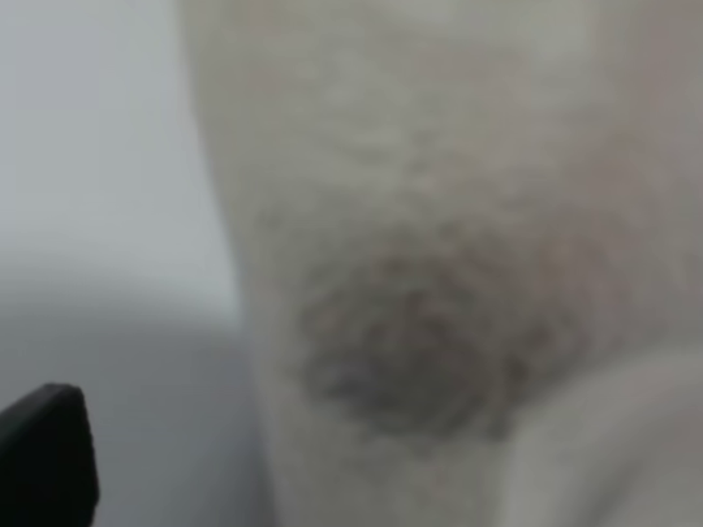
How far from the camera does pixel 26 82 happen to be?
0.635 feet

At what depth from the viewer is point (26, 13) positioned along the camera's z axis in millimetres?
199

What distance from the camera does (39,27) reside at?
19.9 cm

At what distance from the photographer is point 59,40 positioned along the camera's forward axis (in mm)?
199
